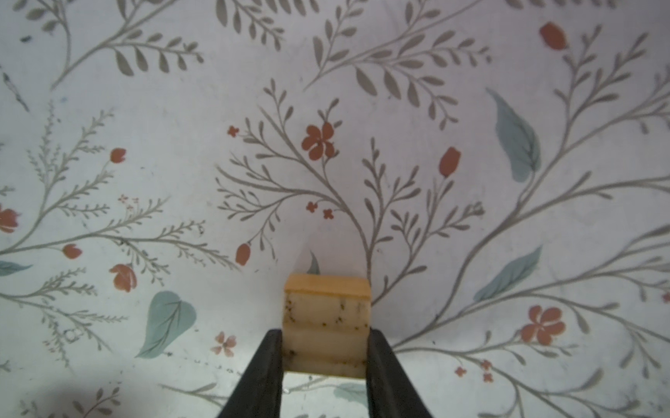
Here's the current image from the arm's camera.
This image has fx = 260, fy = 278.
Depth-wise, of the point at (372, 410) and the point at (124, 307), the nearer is the point at (372, 410).
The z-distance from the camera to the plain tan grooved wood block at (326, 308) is 89 millimetres.
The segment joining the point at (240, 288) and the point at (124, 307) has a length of 52 millimetres.
